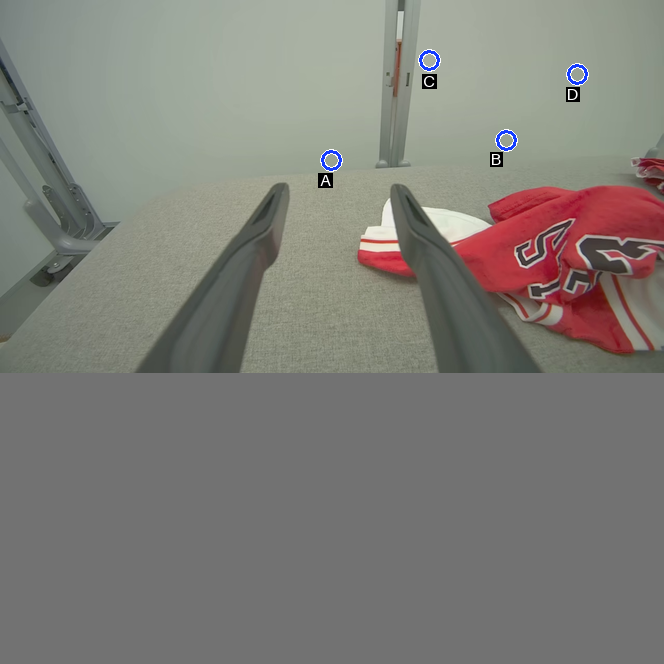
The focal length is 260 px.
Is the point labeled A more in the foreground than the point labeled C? No.
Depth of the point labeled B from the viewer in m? Somewhere near 0.782 m.
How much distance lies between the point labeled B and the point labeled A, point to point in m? Around 0.551 m.
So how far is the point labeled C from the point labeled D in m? Looks like 0.444 m.
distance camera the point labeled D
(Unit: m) Close to 0.691 m.
